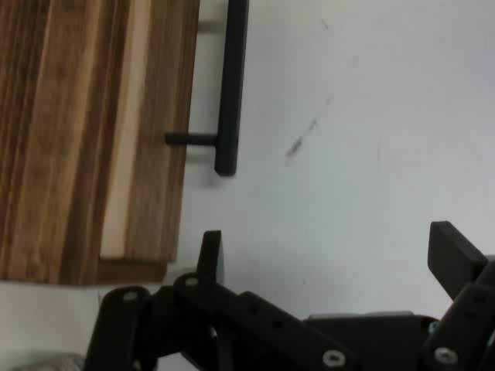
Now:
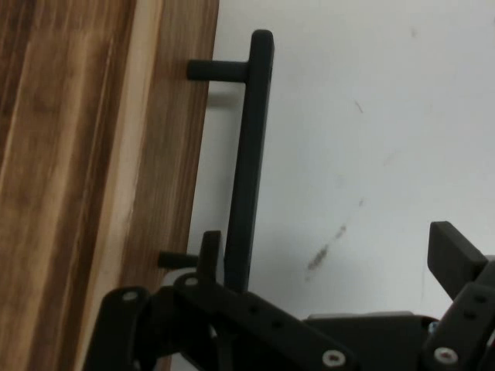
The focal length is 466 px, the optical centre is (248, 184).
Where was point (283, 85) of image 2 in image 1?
[262, 9]
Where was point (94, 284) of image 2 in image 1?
[118, 135]
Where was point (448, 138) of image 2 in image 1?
[397, 44]
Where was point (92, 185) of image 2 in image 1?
[112, 61]
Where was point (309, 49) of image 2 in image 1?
out of view
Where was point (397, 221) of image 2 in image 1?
[358, 113]
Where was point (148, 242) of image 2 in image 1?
[157, 118]
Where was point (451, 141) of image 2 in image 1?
[400, 47]
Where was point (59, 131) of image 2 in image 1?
[85, 20]
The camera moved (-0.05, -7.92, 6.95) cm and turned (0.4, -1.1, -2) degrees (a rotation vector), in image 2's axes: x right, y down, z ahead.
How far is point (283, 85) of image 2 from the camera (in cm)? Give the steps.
Match in image 1: (262, 9)
Lens distortion: small
Corrected for the turn = (262, 9) rotated by (-0.4, 1.1, 2) degrees = (277, 13)
Shift in y = 13 - 85 = -72 px
Pixels from centre = 13 - 184 = -171 px
Depth = (focal length * move down - pixels from centre * move ahead) / shift = (466 * (-7.92) - (-171) * 6.95) / (-72) = (-3690.72 - (-1188.45)) / (-72) = -2502.27 / (-72) = 34.8 cm
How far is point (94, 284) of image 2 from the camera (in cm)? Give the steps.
Match in image 1: (118, 135)
Lens distortion: small
Corrected for the turn = (118, 135) rotated by (-0.4, 1.1, 2) degrees = (129, 134)
Shift in y = 134 - 284 = -150 px
Pixels from centre = 134 - 184 = -50 px
Depth = (focal length * move down - pixels from centre * move ahead) / shift = (466 * (-7.92) - (-50) * 6.95) / (-150) = (-3690.72 - (-347.5)) / (-150) = -3343.22 / (-150) = 22.3 cm
